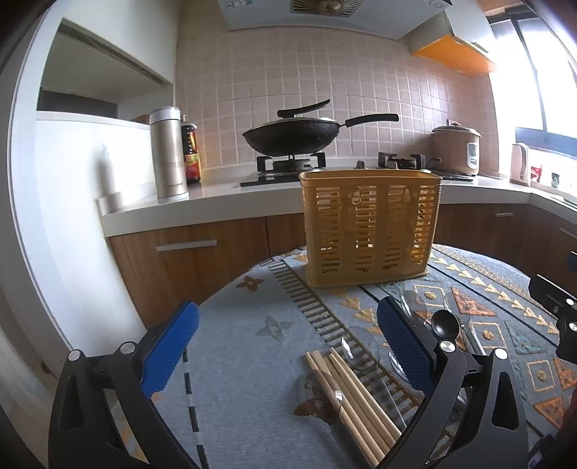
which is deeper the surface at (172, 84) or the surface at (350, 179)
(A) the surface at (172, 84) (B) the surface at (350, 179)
A
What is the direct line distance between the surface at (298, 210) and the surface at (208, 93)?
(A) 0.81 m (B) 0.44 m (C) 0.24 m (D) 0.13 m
A
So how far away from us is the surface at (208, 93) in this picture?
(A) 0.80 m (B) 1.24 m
A
